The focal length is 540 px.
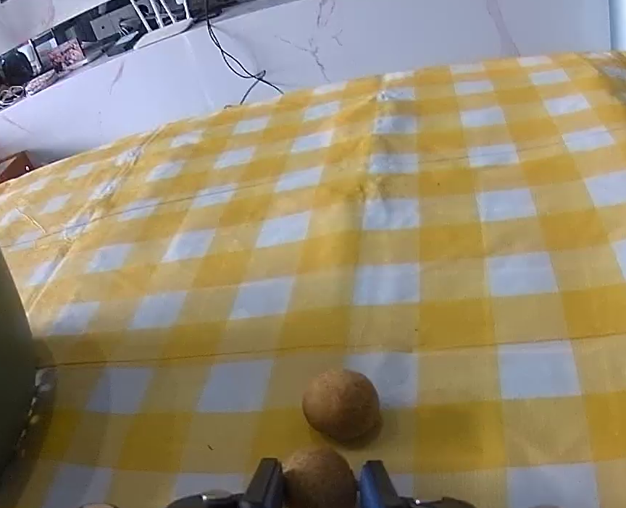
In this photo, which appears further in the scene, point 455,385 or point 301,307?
point 301,307

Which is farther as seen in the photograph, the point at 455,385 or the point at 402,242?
the point at 402,242

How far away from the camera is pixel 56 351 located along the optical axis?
0.940 ft

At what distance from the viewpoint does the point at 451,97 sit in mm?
407

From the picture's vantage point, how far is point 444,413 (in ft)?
0.622

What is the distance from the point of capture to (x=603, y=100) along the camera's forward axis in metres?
0.338

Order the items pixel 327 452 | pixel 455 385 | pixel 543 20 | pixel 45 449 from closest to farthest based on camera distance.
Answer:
pixel 327 452
pixel 455 385
pixel 45 449
pixel 543 20

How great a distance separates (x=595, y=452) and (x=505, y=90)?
1.020 feet

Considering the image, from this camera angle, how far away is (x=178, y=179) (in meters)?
0.415

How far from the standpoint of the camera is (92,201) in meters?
0.439

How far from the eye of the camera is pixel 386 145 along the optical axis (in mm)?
362

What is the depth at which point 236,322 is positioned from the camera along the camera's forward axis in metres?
0.262

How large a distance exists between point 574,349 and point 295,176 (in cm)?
22.2

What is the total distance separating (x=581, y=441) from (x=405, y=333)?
8.8cm

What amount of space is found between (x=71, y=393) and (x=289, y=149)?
23.5cm

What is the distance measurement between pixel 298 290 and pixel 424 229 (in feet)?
0.240

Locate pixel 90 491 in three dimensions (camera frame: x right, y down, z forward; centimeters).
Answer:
(-9.6, 9.8, 20.1)

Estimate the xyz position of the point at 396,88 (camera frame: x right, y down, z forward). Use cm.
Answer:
(6.9, -14.1, 44.2)

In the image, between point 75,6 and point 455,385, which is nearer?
point 455,385

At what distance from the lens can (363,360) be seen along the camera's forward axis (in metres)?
0.221

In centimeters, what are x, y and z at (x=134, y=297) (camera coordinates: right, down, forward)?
(-10.4, 2.3, 30.6)

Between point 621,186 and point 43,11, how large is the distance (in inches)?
85.82

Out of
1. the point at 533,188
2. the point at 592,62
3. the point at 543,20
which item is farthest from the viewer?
the point at 543,20
